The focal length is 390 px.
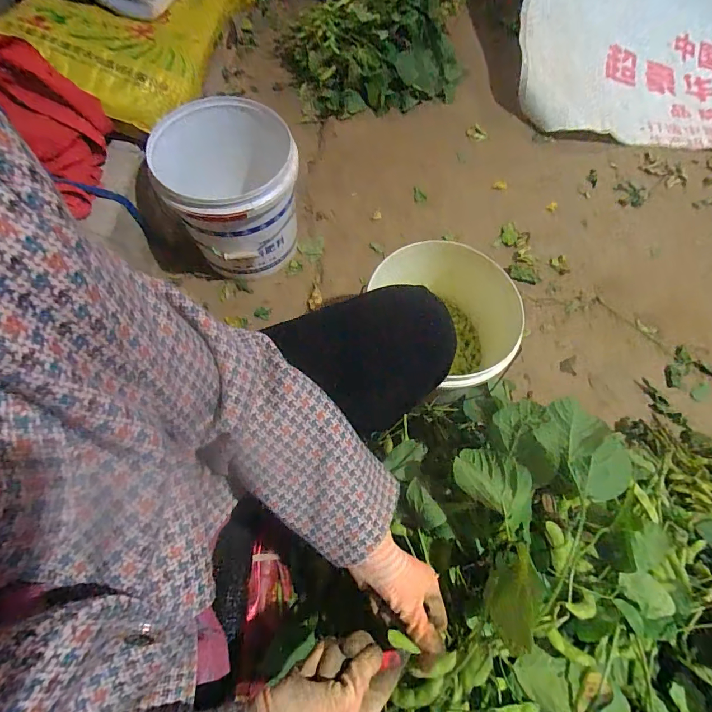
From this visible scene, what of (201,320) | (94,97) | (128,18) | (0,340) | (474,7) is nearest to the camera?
(0,340)

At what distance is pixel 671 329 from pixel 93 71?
4.017 ft

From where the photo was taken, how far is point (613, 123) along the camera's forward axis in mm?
1033

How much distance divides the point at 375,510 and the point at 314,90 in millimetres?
1134

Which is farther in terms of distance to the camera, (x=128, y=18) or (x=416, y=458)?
(x=128, y=18)

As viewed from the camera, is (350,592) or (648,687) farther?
(350,592)

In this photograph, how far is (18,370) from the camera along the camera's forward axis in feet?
0.51

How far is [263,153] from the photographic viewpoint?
30.98 inches

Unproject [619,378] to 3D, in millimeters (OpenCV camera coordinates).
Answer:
(538, 47, 796)

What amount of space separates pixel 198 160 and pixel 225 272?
0.718ft

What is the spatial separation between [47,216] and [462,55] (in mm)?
1348

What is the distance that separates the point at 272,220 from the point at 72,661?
67.6 cm

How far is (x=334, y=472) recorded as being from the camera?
0.37 metres

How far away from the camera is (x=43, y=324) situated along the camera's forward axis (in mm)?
163

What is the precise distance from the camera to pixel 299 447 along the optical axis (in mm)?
362

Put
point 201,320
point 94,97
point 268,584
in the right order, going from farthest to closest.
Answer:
point 94,97, point 268,584, point 201,320

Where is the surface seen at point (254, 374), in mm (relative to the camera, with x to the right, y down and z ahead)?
(-87, 16, 332)

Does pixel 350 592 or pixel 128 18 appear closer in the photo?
pixel 350 592

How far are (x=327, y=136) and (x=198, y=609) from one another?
1088 millimetres

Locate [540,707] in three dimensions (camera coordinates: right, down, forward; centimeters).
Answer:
(17.5, 33.4, 37.0)

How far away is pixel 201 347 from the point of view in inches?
12.01

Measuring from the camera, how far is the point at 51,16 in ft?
2.25

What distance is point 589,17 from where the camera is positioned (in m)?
1.15
